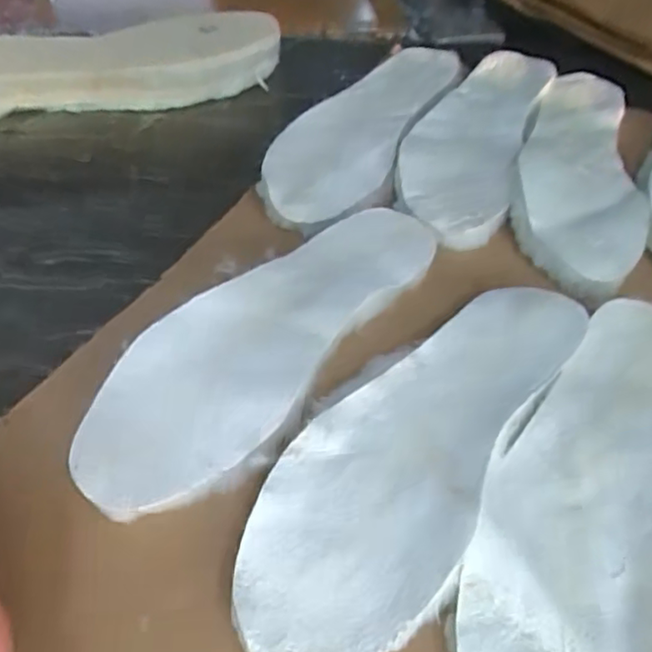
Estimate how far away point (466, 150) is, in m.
0.503
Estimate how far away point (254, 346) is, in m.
0.348
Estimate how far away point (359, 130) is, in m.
0.510
